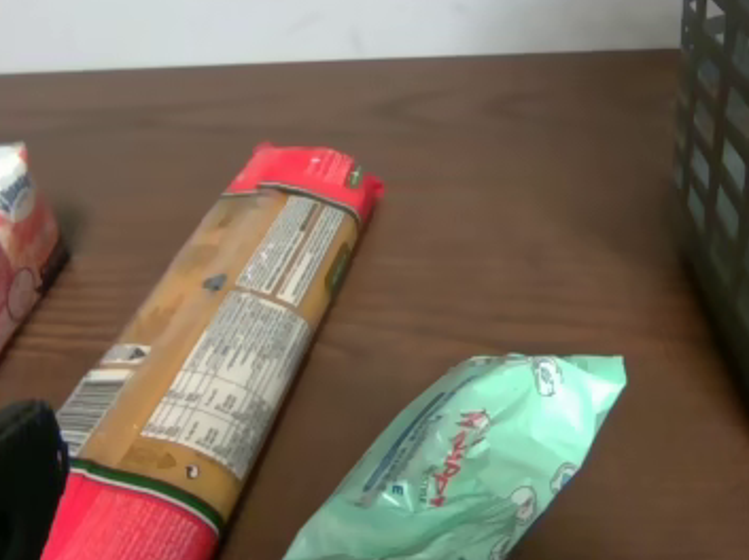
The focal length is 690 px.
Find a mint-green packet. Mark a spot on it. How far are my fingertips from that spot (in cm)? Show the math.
Where the fingertips would meet: pixel (385, 442), depth ≈ 9.5 cm
Mint-green packet: pixel (461, 474), depth ≈ 22.1 cm
Forward = object depth - fingertip depth = 22.1 - 9.5 = 12.6 cm
Right of the fingertips ≈ 2.3 cm
Down from the fingertips ≈ 5.5 cm
Total distance = √(forward² + right² + down²) = √(12.6² + 2.3² + 5.5²) = 13.9 cm
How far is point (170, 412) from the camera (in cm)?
26.6
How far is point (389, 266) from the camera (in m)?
0.38
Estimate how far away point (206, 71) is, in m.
0.61
